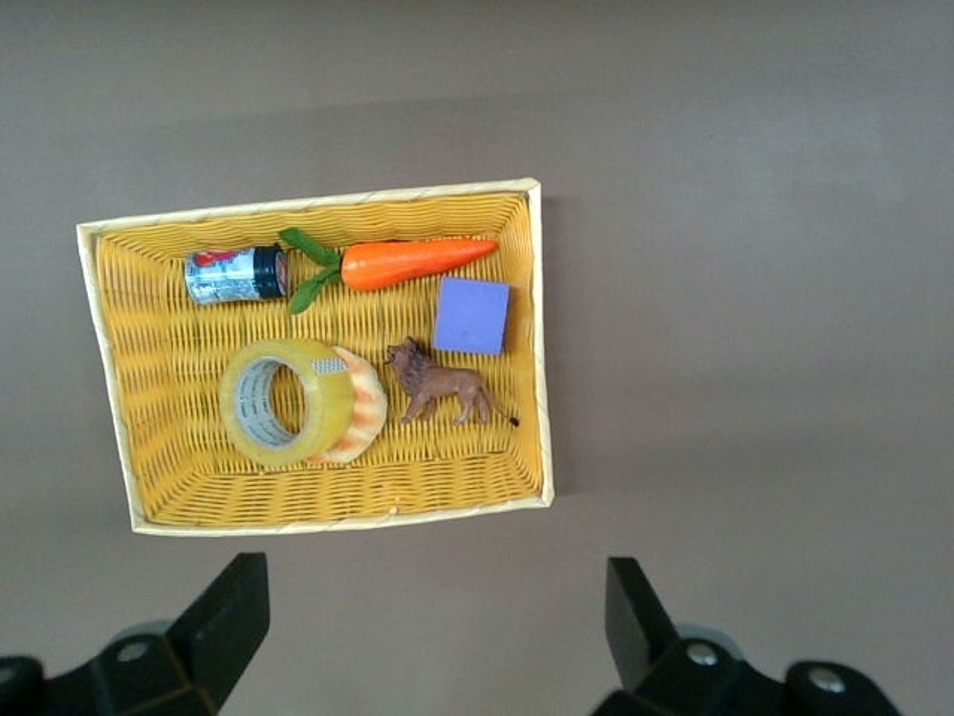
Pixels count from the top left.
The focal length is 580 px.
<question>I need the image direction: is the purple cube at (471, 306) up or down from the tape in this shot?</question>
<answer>Up.</answer>
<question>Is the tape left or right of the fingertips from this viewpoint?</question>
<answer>Left.</answer>
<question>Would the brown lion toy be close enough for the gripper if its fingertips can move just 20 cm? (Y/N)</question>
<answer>N.</answer>
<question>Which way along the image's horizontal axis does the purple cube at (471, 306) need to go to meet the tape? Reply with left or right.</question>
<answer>Left.</answer>
